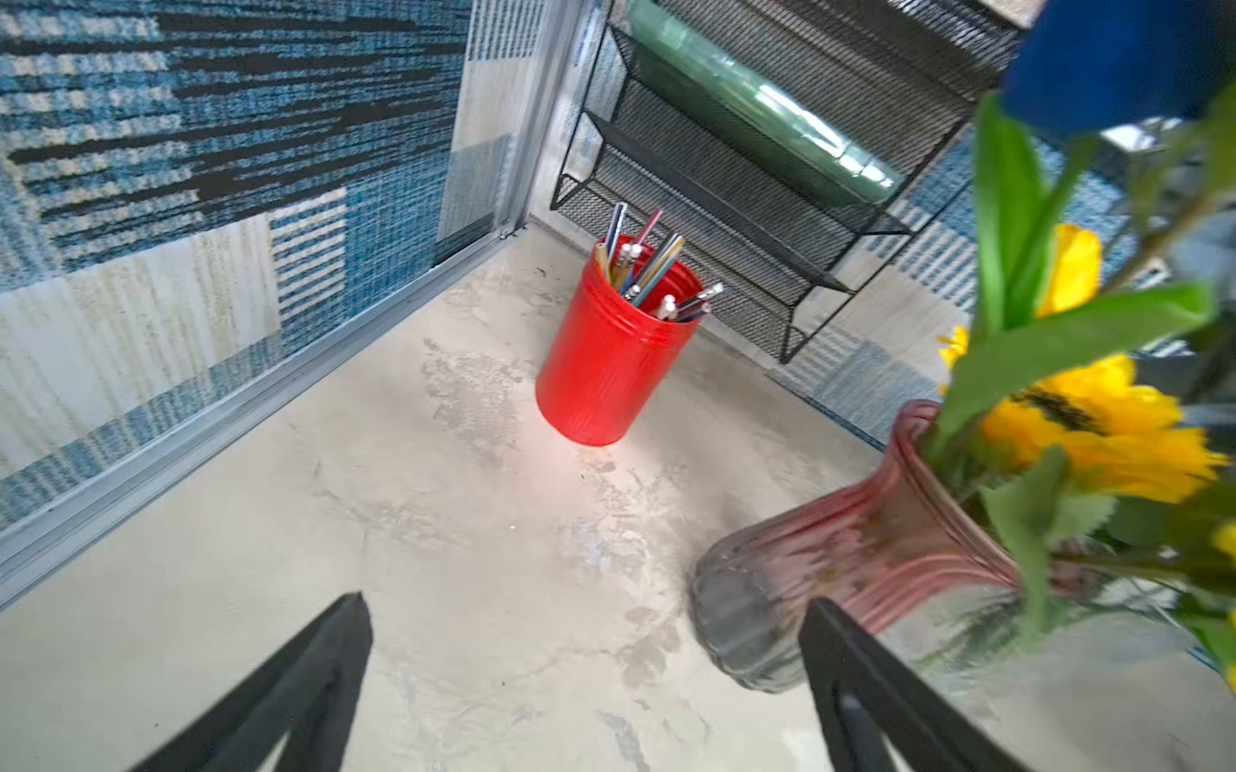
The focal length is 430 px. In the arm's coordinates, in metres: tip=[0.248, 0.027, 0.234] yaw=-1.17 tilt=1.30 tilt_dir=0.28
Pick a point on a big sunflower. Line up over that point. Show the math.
Big sunflower: pixel (1088, 411)
Where the gripper would land: (440, 761)
Gap right in the image: about 0.207 m
Gap up in the image: about 0.088 m
Image right, in the arm's axes = (cos(yaw), sin(yaw)) = (cos(-1.17), sin(-1.17)) = (0.390, -0.921)
Image up, in the arm's axes = (-sin(yaw), cos(yaw)) = (0.921, 0.390)
Move = gap right * image right + gap up * image up = 0.207 * (0.390, -0.921) + 0.088 * (0.921, 0.390) = (0.162, -0.156) m
Goal = tip + move = (0.248, 0.027) + (0.162, -0.156) = (0.410, -0.129) m
Distance to move = sqrt(0.162^2 + (-0.156)^2) = 0.225 m
Already lined up (within 0.02 m)? 0.225 >= 0.02, so no
